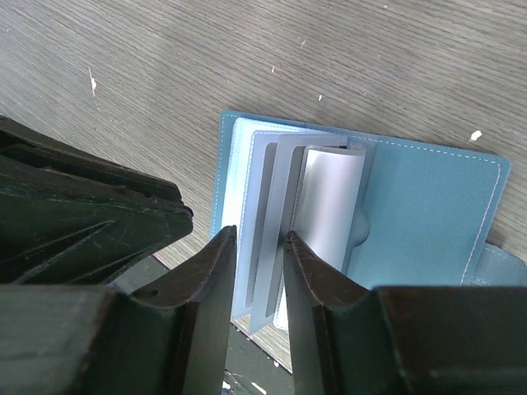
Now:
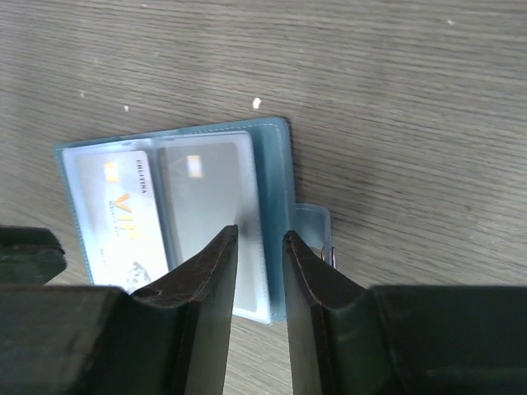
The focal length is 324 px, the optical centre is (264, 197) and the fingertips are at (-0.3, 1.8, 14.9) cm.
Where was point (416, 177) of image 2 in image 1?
out of view
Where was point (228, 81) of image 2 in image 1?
[452, 106]
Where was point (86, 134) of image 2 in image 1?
[261, 109]
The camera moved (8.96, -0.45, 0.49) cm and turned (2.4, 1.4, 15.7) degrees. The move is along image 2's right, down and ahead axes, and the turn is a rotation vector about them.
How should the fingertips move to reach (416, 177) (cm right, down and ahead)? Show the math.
In image 1: out of view, so can't triangulate
Depth ≈ 13.2 cm
Right of the camera = (x - centre x) · depth / focal length = (416 - 264) · 13.2 / 324 = 6.2 cm
Down from the camera = (y - centre y) · depth / focal length = (177 - 197) · 13.2 / 324 = -0.8 cm
Offset = (right, down, depth) - fingertips = (6.2, -0.8, 13.2) - (-0.3, 1.8, 14.9) = (6.5, -2.6, -1.7) cm
Between the fingers? no
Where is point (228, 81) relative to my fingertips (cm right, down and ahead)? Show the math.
In image 1: (452, 106)
Lens distortion: small
Corrected for the turn = (452, 106) rotated by (-2.4, -1.4, -15.7) degrees = (410, 76)
Parallax in x = 410 - 228 = 182 px
Pixels from centre = 410 - 264 = 146 px
Depth = (focal length · move right - pixels from centre · move ahead) / parallax = (324 · 8.96 - 146 · 0.49) / 182 = (2903.04 - 71.54) / 182 = 2831.5 / 182 = 15.6 cm
Right of the camera = (x - centre x) · depth / focal length = (228 - 264) · 15.6 / 324 = -1.7 cm
Down from the camera = (y - centre y) · depth / focal length = (81 - 197) · 15.6 / 324 = -5.6 cm
Offset = (right, down, depth) - fingertips = (-1.7, -5.6, 15.6) - (-0.3, 1.8, 14.9) = (-1.4, -7.4, 0.7) cm
Between the fingers? no
